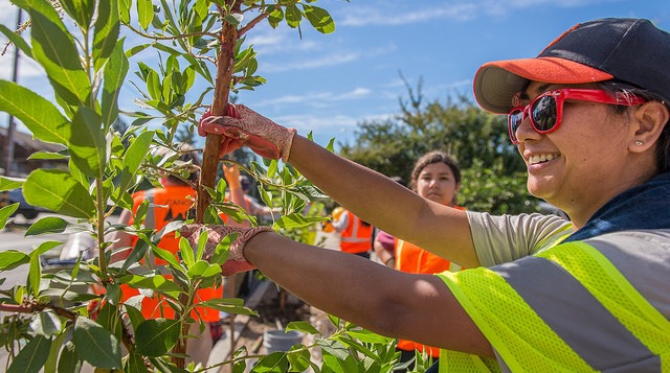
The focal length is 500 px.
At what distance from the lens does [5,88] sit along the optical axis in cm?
69

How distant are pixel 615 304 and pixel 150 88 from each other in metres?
1.12

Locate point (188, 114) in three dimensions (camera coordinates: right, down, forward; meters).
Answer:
(-0.38, -0.19, 1.29)

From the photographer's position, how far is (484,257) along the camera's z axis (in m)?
1.54

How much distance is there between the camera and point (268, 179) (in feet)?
4.80

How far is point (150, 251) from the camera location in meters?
1.01

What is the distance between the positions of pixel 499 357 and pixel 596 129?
1.97 feet

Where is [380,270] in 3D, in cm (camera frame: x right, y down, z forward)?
(9, 16, 98)

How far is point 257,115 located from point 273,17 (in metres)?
0.27

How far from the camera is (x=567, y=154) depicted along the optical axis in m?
1.18

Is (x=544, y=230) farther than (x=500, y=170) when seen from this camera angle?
No

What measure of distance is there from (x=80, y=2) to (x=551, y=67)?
1.03 m

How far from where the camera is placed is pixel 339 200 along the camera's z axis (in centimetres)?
152

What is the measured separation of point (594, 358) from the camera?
0.88 metres

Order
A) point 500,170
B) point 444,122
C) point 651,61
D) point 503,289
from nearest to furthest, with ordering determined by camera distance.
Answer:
point 503,289, point 651,61, point 500,170, point 444,122

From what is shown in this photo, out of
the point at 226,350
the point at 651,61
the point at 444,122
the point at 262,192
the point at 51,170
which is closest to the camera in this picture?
the point at 51,170

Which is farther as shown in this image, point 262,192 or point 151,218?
point 151,218

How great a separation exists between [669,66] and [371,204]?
84cm

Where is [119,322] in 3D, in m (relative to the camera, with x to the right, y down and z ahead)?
(-0.43, 0.27, 0.99)

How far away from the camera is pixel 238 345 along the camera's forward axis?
219 inches

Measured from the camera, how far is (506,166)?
15945 millimetres

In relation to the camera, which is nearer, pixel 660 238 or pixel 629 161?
pixel 660 238

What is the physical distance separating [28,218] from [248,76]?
784 inches
